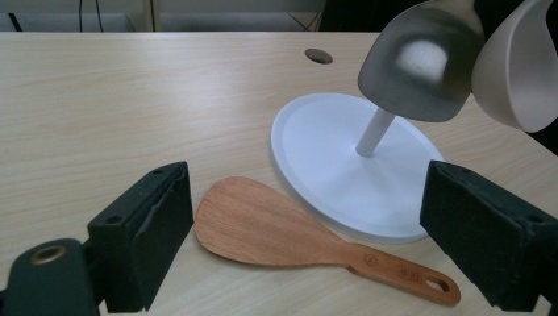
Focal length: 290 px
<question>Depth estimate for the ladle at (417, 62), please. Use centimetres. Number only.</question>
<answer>18.1</answer>
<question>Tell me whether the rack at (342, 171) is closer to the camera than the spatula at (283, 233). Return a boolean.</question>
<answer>false</answer>
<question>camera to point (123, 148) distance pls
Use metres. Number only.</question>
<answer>0.258</answer>
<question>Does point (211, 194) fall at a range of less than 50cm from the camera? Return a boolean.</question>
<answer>true</answer>
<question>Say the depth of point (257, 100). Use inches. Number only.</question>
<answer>13.7</answer>
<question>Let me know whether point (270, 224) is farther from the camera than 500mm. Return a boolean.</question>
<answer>false</answer>
